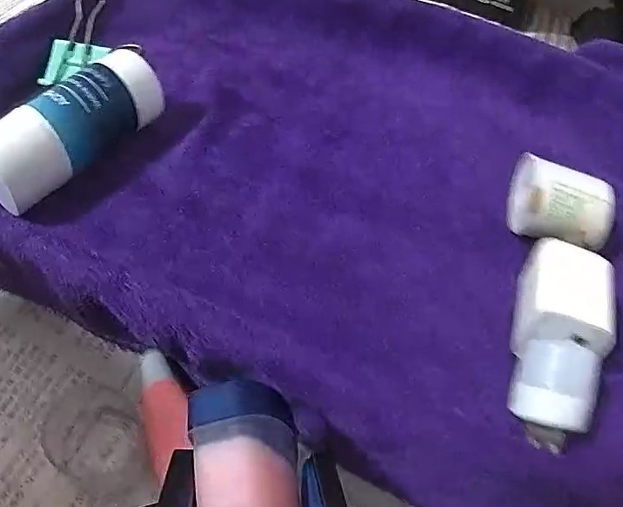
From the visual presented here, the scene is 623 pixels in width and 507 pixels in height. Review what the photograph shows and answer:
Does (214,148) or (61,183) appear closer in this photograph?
(61,183)

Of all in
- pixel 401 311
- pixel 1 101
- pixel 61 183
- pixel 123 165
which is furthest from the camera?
pixel 1 101

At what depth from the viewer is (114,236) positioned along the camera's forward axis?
0.18 m

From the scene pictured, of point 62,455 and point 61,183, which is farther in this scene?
point 61,183

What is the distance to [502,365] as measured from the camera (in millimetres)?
154

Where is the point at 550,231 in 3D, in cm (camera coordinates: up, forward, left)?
(1.0, 17.5, -8.4)

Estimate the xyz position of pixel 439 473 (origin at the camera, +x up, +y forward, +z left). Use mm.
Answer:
(-49, 113, -31)

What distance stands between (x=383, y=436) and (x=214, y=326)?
0.05 metres

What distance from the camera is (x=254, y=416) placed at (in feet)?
0.34

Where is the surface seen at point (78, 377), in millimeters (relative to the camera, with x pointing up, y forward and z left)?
(-37, 150, 71)

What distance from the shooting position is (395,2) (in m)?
0.25

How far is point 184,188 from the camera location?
0.646ft

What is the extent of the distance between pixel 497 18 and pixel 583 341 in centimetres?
26.9

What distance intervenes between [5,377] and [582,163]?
0.25m

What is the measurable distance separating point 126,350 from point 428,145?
145 millimetres

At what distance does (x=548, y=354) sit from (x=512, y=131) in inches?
5.18

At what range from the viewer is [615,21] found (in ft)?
1.01

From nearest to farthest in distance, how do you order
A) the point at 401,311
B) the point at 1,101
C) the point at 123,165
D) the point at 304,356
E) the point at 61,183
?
the point at 304,356 < the point at 401,311 < the point at 61,183 < the point at 123,165 < the point at 1,101

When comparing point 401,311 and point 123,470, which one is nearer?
point 123,470

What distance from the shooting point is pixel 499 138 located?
22.7cm

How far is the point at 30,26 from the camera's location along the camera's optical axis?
24.2cm

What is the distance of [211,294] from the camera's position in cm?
16.6

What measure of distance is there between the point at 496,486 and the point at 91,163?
17.8 cm
